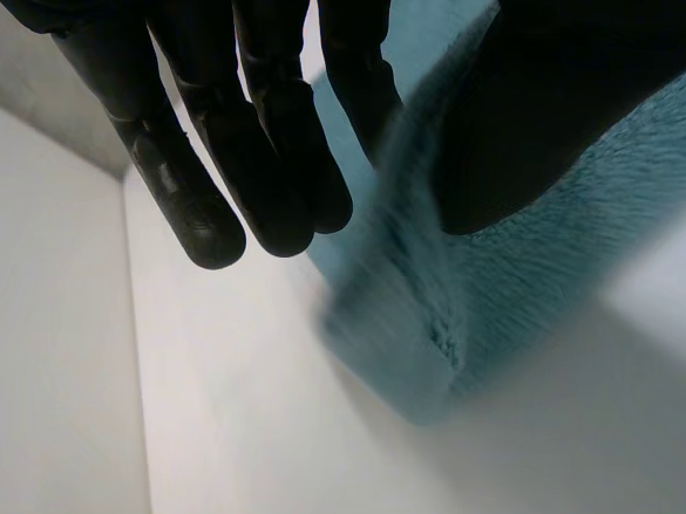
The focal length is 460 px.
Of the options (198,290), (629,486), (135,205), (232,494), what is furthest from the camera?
(135,205)

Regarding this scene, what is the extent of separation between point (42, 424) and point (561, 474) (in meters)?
0.296

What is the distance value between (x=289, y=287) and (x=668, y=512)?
0.693 ft

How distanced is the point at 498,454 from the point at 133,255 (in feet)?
1.497

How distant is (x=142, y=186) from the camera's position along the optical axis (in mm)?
608

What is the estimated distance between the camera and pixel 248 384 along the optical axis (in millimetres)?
277

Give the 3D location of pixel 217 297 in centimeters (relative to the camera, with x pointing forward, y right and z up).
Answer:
(34.5, -9.4, -3.1)

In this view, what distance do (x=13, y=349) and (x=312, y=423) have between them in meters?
0.228

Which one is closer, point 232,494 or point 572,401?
point 572,401

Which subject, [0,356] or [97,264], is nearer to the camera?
[0,356]

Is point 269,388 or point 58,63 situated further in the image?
point 58,63

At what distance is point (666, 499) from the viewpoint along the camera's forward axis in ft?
0.441

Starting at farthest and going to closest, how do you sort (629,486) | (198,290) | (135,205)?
(135,205) > (198,290) > (629,486)

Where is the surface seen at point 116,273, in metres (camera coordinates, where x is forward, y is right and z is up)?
(0.477, -0.237, -0.017)

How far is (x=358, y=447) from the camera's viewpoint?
20.8cm

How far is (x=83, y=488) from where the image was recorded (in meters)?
0.270

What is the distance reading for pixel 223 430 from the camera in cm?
27.5

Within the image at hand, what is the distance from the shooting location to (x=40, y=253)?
16.24 inches

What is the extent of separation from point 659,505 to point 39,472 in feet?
0.988

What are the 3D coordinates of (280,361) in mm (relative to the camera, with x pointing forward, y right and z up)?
(267, -36, -61)

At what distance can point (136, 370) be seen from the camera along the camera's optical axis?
37.7 cm

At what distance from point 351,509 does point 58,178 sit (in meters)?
0.541

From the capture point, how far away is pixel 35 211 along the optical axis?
0.464 meters
